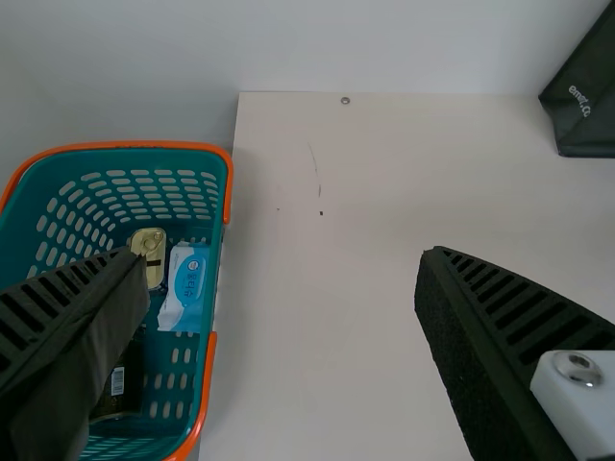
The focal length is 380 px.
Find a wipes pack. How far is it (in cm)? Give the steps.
Position in the image: (180, 312)
Opposite edges: (178, 330), (187, 243)
Apparent size = √((187 − 178)² + (330 − 243)²) = 87 px
Physical size ≈ 13.1 cm
Depth = focal length × physical size ÷ apparent size = 380 × 13.1 ÷ 87 = 57.2 cm
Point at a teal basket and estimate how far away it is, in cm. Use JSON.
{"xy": [75, 206], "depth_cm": 53.8}
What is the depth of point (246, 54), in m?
0.546
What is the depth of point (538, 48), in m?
0.538
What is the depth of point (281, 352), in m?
0.425
